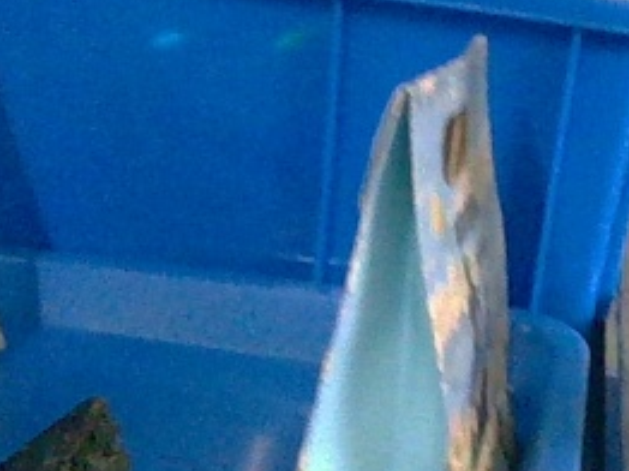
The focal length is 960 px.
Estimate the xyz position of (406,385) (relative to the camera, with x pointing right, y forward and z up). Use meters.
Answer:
(0.024, 0.250, -0.039)

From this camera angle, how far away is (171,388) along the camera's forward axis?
40.5 cm

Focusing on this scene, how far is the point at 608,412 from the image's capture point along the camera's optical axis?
0.363m

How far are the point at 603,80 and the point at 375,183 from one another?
0.197 meters

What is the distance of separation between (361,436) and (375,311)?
3.5 centimetres

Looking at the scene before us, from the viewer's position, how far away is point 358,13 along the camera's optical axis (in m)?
0.398

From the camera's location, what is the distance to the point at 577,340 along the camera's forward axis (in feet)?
1.266

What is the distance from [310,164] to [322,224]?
0.089 feet

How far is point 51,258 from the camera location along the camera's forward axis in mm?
464

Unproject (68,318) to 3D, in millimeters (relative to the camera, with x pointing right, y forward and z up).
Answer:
(-110, 458, -38)

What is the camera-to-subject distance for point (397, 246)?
0.775 ft

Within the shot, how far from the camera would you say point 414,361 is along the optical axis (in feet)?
0.810

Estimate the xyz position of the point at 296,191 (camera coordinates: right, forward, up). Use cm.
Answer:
(-0.7, 43.2, 2.0)

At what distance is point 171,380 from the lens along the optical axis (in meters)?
0.412

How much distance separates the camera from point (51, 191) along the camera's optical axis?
464 millimetres
